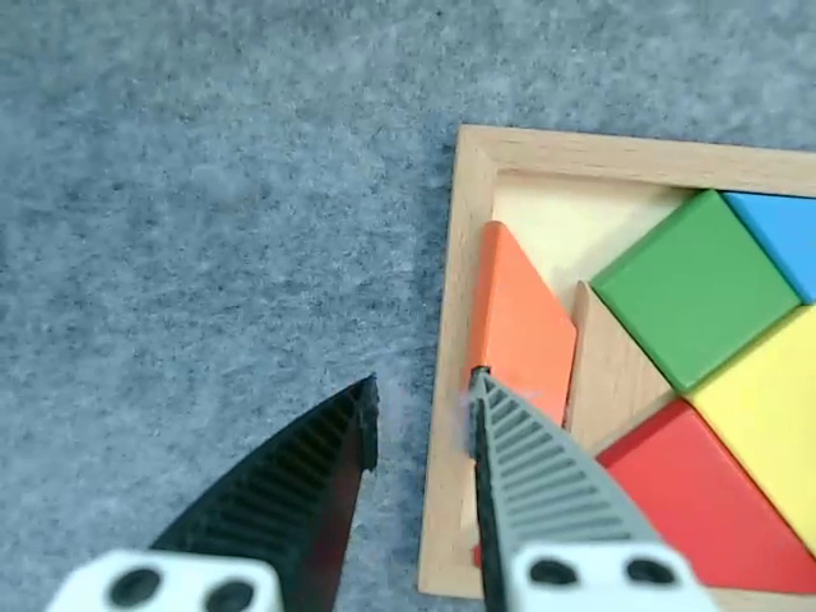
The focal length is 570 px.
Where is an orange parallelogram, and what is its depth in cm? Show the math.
Pixel: (515, 318)
Opposite edges: (472, 314), (575, 328)
Apparent span = √((575 - 472)² + (328 - 314)²) = 104 px
Physical span ≈ 2.6 cm
Distance from the camera = focal length × physical span / apparent span = 570 × 2.6 / 104 = 14.2 cm
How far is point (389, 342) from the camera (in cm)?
15.0
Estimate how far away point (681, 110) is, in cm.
14.0
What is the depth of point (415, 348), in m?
0.150
